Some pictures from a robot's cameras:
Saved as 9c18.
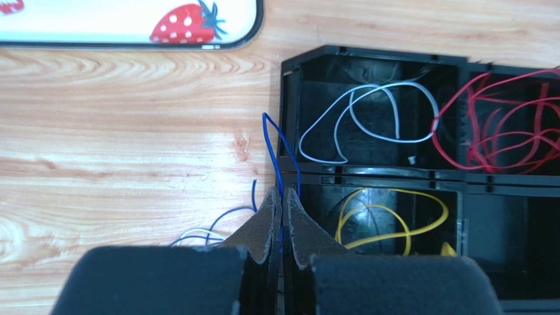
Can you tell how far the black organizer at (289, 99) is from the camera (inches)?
11.8 inches
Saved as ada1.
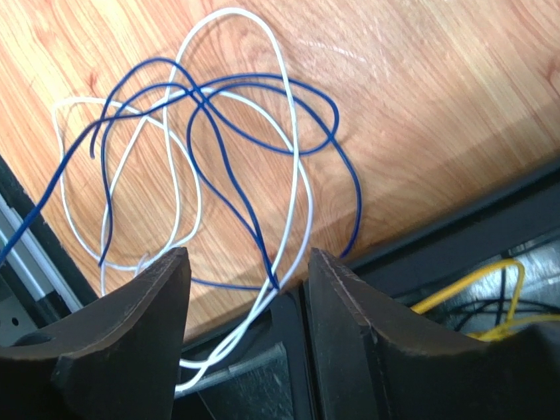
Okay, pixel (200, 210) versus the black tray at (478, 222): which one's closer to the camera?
the black tray at (478, 222)
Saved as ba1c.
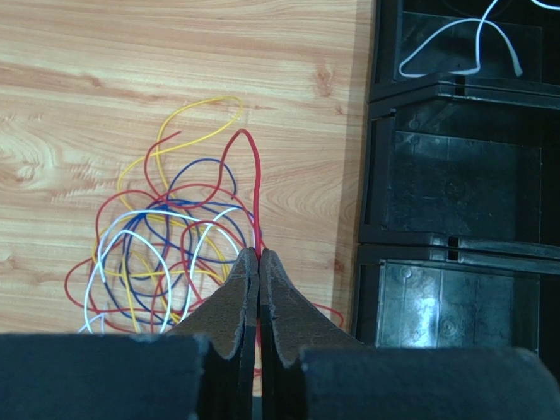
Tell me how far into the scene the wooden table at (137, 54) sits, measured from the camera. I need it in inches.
14.6 inches
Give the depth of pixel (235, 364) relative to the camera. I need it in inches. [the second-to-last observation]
7.4 inches
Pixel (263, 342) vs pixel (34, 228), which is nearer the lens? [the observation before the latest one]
pixel (263, 342)
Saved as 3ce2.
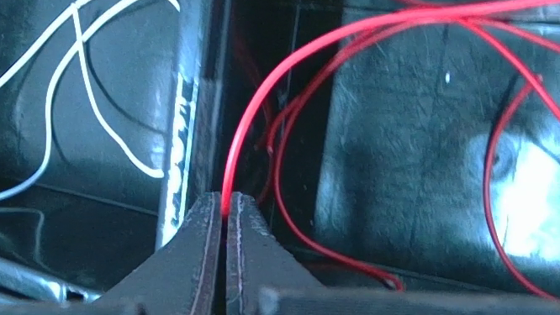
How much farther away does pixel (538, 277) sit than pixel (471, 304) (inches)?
6.7 inches
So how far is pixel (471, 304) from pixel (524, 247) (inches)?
7.4 inches
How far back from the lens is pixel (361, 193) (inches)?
8.5 inches
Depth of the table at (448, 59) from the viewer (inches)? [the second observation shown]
6.7 inches
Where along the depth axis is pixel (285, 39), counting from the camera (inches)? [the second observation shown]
7.3 inches
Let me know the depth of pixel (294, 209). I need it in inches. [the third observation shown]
14.4 inches
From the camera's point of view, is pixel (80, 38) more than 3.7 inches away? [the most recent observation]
yes
